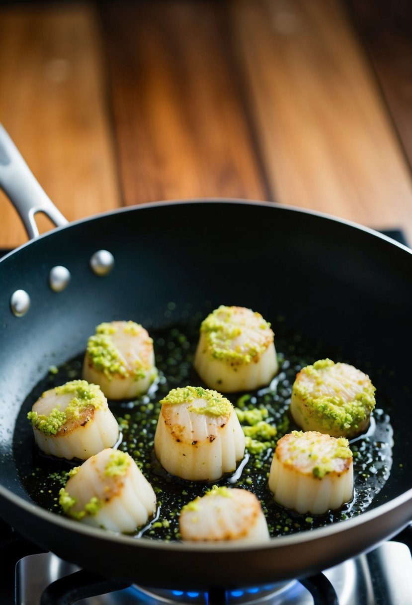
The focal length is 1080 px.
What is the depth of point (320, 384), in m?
0.61
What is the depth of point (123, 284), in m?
0.68
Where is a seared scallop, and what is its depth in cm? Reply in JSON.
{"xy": [109, 492], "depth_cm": 53.8}
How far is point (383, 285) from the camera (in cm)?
65.8
